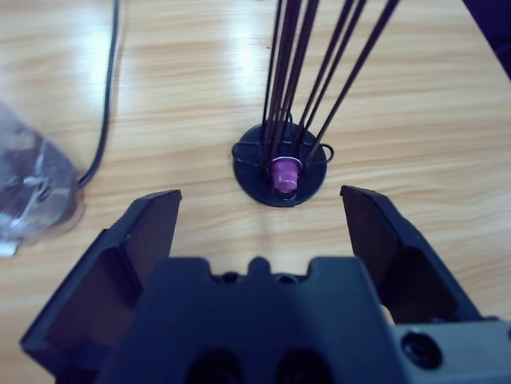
Please work out how wide the purple capsule is. (Unit: inches) Roughly is fine. 1in
Along the viewing direction, how far away is the purple capsule? (Unit: inches) Roughly is fine. 9in
